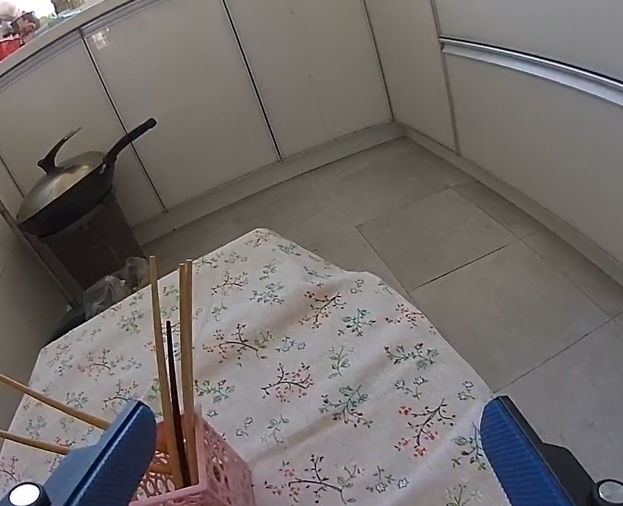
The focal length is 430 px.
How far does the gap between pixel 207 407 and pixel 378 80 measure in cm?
118.3

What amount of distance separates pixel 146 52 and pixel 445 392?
44.93 inches

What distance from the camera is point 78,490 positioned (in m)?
0.07

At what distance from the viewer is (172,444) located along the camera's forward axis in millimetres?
296

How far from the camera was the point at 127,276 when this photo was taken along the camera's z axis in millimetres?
1016

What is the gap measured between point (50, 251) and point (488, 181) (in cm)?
120.7

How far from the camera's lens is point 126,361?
517 millimetres

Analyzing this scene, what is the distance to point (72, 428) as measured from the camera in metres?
0.45

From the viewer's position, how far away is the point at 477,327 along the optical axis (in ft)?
2.40

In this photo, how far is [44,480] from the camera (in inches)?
15.57

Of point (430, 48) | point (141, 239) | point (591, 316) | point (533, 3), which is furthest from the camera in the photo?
point (141, 239)

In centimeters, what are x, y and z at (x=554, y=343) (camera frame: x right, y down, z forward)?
(42.4, 15.0, 64.6)

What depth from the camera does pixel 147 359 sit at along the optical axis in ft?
1.66

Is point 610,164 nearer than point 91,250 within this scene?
Yes

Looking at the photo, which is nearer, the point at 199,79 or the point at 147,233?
the point at 199,79

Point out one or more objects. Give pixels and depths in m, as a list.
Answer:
- pink lattice holder (203, 490): 0.247 m
- floral tablecloth (362, 330): 0.455 m
- lidded wok (71, 185): 0.896 m

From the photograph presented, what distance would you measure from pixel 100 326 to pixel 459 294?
65.7 centimetres

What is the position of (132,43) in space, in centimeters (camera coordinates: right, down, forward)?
(-50.0, -59.6, 102.1)
